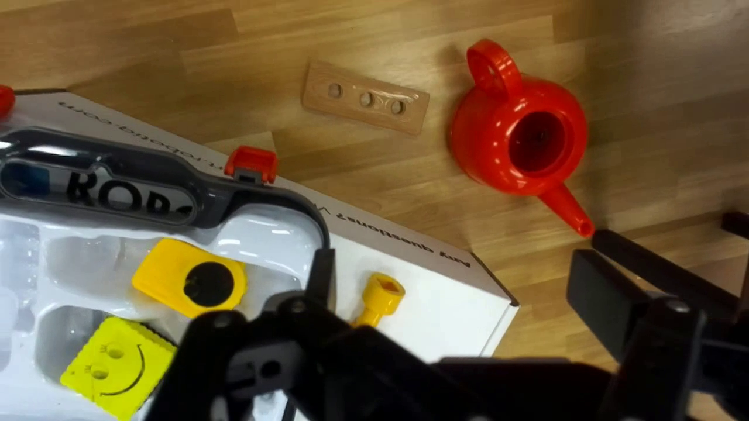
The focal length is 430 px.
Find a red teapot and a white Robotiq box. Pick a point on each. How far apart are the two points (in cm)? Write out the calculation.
Red teapot: at (491, 141), depth: about 35.8 cm
White Robotiq box: at (423, 310), depth: about 35.7 cm
Offset in the image plane: about 15.2 cm
Depth offset = 35.8 - 35.7 = 0.1 cm
Straight-line distance = sqrt(offset in the image plane^2 + depth offset^2) = sqrt(15.2^2 + 0.1^2) = 15.2 cm
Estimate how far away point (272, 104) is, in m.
0.395
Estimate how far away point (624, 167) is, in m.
0.462
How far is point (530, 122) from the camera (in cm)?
36.8
